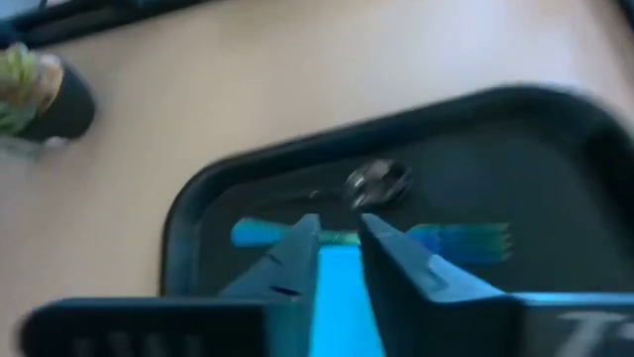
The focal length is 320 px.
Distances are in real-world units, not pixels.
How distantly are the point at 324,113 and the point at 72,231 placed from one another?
30.0 centimetres

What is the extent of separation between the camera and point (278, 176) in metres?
0.30

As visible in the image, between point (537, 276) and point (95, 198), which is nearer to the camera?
point (537, 276)

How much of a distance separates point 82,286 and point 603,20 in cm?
56.1

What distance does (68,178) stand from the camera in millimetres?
377

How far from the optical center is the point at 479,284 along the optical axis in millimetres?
61

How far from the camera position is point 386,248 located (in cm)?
7.7

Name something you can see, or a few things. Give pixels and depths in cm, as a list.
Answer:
- spoon (377,180): 27.2 cm

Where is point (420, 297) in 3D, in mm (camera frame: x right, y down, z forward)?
(20, 22, 59)

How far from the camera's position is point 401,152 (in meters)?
0.29

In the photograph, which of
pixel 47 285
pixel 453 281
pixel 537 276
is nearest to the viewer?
pixel 453 281

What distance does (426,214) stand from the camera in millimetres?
262

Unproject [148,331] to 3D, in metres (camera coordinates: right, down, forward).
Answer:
(-0.018, 0.017, 0.034)

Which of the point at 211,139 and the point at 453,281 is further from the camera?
the point at 211,139

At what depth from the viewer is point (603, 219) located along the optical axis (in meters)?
0.23

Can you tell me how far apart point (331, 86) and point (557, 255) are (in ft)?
0.81

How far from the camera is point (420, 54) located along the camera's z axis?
1.091ft

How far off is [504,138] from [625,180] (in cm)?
8.5
